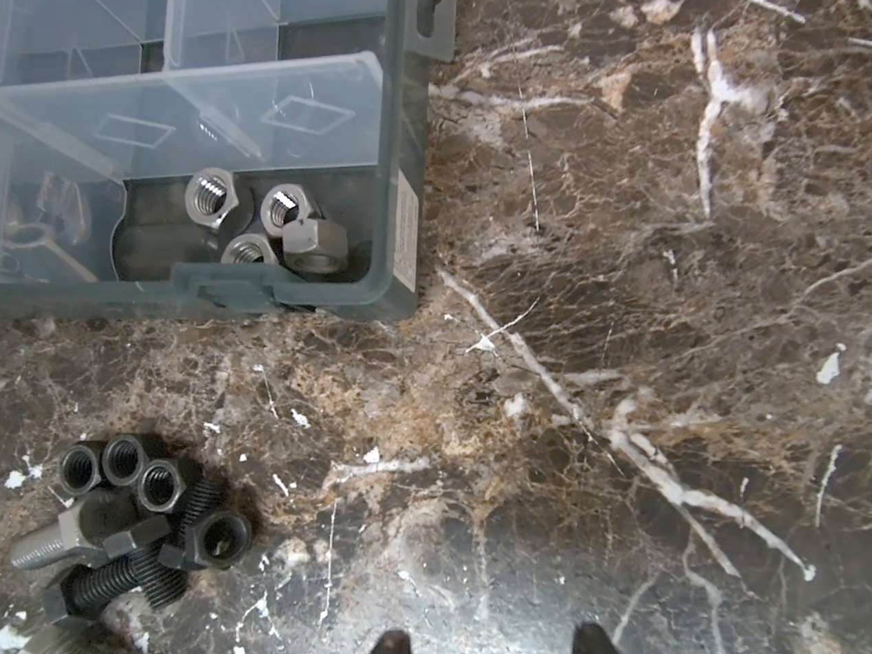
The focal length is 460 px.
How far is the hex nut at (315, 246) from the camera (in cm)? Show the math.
Real span ≈ 2.3 cm
Edges: (283, 246), (347, 246)
Span in the image = 347 - 283 = 64 px
Depth = focal length × real span / span in the image = 460 × 2.3 / 64 = 16.5 cm
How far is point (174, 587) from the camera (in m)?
0.192
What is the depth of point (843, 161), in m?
0.170
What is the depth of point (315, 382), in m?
0.196
